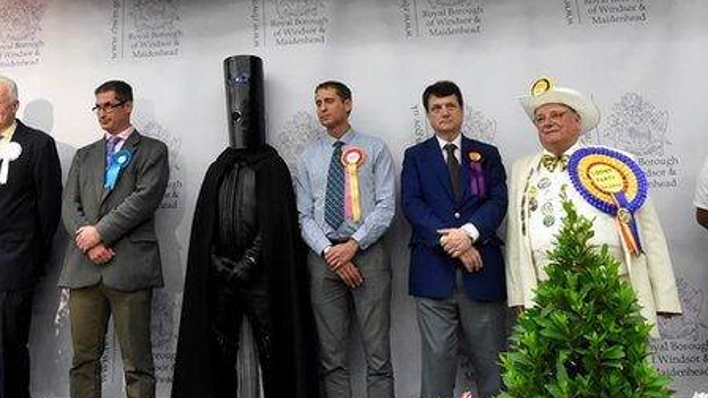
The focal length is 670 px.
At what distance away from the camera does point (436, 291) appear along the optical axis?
2.64 m

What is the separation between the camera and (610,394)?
3.80 feet

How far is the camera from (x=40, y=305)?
10.3ft

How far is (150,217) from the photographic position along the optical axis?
9.16ft

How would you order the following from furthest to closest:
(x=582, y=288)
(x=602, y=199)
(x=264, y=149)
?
(x=264, y=149) → (x=602, y=199) → (x=582, y=288)

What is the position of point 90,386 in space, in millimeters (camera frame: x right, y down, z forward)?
(-1093, 761, 2773)

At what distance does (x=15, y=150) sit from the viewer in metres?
2.86

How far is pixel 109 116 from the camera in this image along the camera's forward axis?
286cm

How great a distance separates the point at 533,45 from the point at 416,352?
1.51m

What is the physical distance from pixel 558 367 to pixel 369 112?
209cm

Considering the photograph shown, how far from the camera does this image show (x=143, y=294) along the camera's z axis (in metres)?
2.77

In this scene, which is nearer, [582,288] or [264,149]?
[582,288]

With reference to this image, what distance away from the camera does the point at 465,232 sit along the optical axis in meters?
2.58

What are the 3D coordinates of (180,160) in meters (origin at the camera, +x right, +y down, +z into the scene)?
(-0.84, -0.19, 3.16)

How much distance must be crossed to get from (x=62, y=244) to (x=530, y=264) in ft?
6.93

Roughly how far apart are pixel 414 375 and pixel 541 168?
41.4 inches

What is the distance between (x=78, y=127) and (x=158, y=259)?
3.04ft

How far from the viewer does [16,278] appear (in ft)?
9.06

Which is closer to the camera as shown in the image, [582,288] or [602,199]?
[582,288]

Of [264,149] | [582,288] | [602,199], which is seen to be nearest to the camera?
[582,288]

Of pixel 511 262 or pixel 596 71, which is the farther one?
pixel 596 71

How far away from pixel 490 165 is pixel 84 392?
1905mm

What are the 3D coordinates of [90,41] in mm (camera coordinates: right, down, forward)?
(-1359, -813, 3283)
